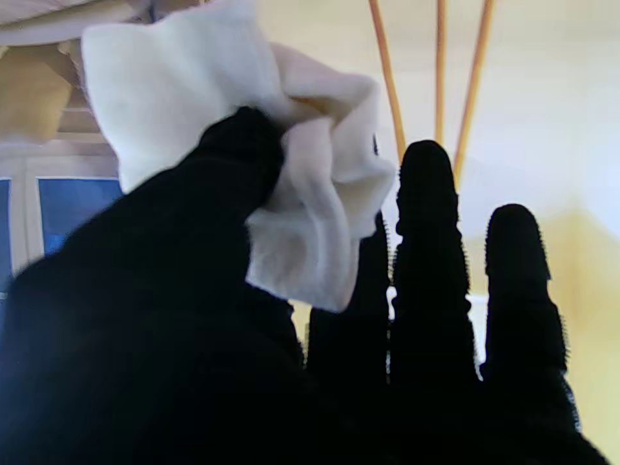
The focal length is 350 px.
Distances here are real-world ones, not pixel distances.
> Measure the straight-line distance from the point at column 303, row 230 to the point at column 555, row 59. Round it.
About 40 centimeters
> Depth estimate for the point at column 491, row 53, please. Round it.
About 38 centimeters
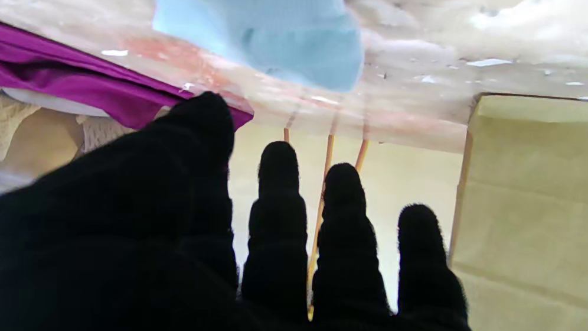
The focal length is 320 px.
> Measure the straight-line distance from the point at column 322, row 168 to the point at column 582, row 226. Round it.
About 45 centimeters
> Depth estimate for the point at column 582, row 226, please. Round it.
About 18 centimeters
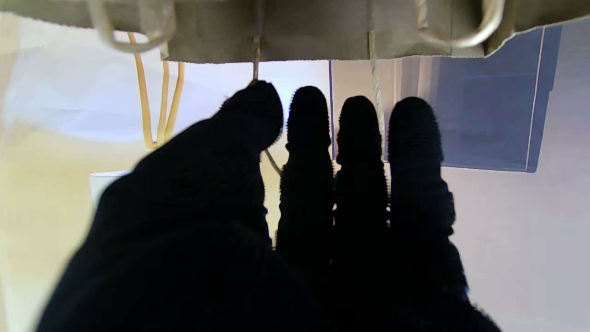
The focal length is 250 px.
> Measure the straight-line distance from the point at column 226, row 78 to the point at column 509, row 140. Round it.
About 50 centimeters
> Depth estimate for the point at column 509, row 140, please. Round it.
About 41 centimeters
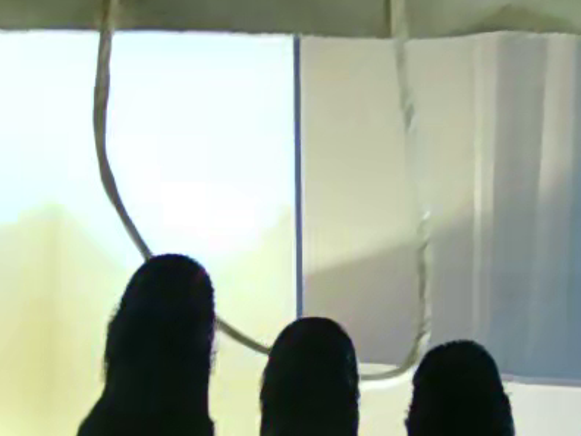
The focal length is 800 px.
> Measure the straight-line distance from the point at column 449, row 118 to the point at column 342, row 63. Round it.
About 7 centimeters
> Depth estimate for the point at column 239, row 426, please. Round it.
About 49 centimeters
